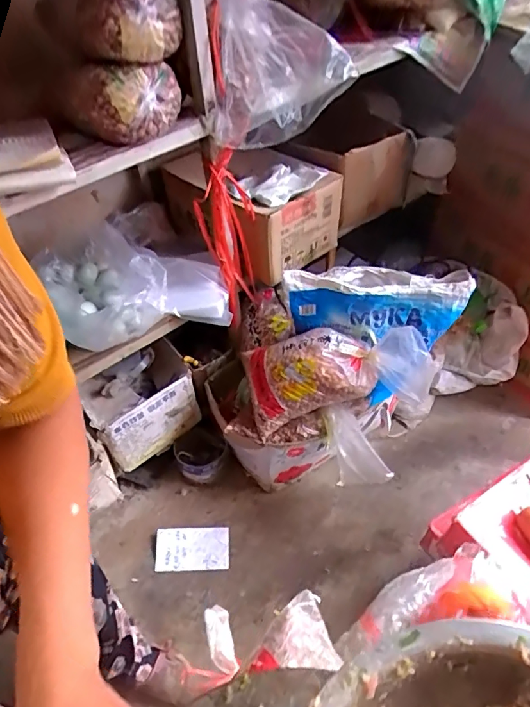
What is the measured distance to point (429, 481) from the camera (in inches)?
50.48

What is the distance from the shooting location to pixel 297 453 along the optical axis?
109.8 centimetres

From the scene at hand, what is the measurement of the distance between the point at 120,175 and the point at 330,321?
25.71 inches

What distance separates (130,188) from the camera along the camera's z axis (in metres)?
1.22

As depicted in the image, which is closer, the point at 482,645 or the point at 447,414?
the point at 482,645

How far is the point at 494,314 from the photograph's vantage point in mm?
1285

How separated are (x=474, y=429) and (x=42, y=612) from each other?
51.07 inches

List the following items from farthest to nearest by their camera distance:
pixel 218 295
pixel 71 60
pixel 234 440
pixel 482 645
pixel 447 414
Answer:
pixel 447 414
pixel 234 440
pixel 218 295
pixel 71 60
pixel 482 645

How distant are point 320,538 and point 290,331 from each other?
0.54 metres

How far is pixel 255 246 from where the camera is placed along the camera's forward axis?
41.25 inches

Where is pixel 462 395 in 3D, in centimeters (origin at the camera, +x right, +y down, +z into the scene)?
(60.6, 13.1, 144.4)

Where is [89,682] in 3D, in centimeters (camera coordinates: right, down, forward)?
(-11.4, 21.4, 28.4)

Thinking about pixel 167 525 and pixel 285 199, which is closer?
pixel 285 199

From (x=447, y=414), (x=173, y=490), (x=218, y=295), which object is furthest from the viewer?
(x=447, y=414)

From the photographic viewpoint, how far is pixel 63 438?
322 mm

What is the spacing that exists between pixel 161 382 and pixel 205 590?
0.54 m

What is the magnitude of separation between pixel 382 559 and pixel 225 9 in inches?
46.25

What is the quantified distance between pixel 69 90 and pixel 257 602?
1103 mm

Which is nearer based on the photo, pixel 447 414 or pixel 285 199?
pixel 285 199

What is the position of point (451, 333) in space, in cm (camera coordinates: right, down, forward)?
(50.5, -5.1, 128.2)

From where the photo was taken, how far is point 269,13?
0.79 meters

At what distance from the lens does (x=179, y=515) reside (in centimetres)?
122.1

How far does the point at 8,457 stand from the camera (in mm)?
321
